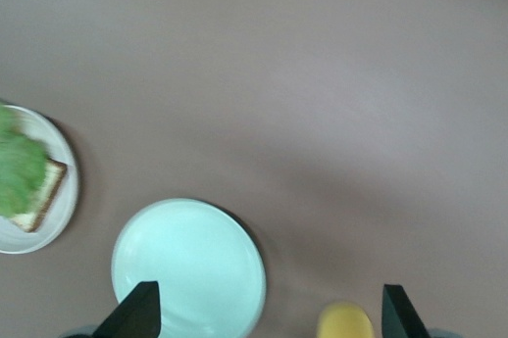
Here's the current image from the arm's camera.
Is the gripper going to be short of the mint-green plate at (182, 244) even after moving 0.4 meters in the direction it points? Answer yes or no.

No

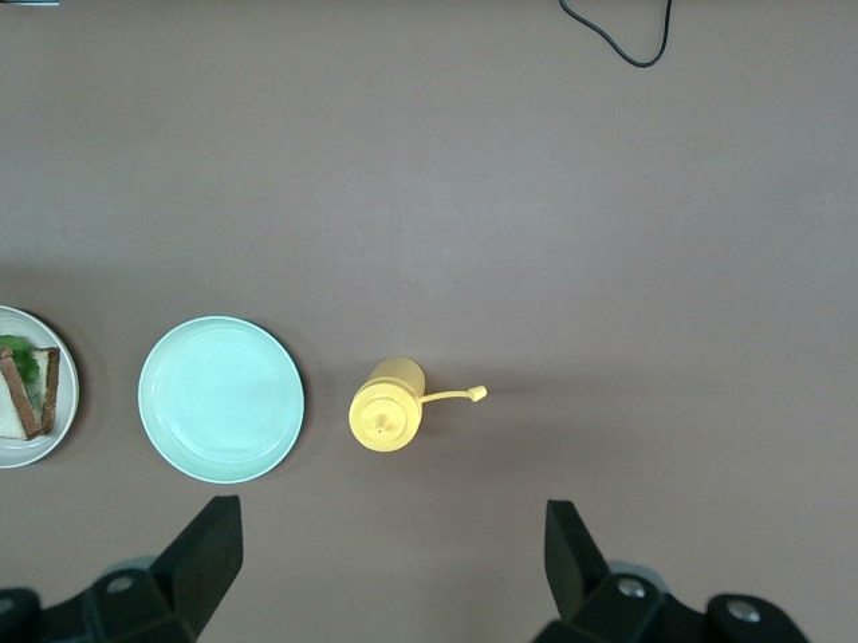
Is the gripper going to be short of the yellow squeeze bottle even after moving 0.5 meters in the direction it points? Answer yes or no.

No

